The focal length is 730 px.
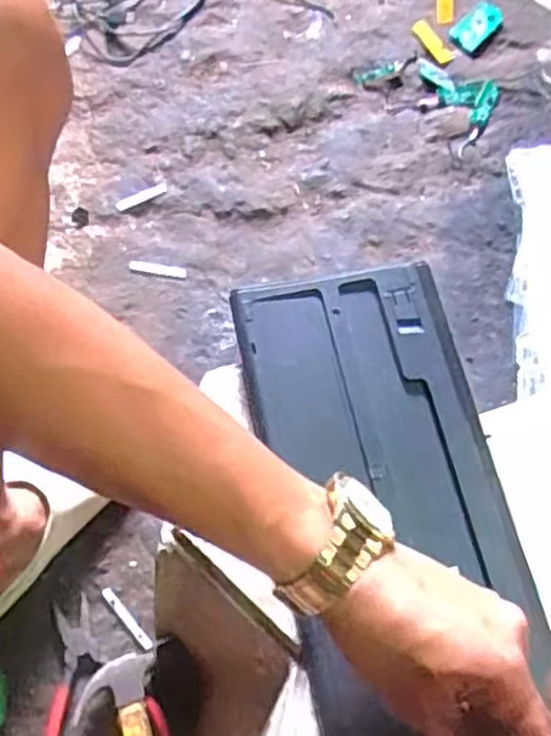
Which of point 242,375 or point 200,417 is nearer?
point 200,417

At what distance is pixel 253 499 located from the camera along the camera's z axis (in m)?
0.338

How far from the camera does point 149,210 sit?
79.3 centimetres

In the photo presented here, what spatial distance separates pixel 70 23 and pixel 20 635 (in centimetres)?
67.7

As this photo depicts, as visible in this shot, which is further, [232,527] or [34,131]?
[34,131]

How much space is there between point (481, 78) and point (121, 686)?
0.794 metres

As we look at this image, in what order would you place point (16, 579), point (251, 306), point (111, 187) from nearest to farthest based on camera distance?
point (251, 306) < point (16, 579) < point (111, 187)

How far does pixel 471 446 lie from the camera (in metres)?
0.485

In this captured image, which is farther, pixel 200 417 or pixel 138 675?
pixel 138 675

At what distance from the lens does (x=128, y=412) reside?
0.315 m

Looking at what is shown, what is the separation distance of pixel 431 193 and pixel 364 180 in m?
0.080

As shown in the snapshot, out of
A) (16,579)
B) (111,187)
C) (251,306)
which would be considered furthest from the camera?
(111,187)

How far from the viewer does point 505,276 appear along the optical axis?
831 mm

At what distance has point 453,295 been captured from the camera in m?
0.817

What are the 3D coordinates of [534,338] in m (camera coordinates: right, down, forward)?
(0.282, -0.033, 0.809)

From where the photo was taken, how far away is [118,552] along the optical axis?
679mm

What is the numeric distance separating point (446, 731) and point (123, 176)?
0.639 m

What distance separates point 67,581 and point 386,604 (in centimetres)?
41.5

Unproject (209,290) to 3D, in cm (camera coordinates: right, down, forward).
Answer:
(-7.2, -8.4, 77.8)

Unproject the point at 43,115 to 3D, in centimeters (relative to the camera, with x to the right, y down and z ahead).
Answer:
(-12.7, -13.7, 38.4)

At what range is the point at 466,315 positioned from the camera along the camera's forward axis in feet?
2.666

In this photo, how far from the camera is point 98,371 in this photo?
0.310 metres

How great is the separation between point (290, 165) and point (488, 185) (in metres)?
0.237
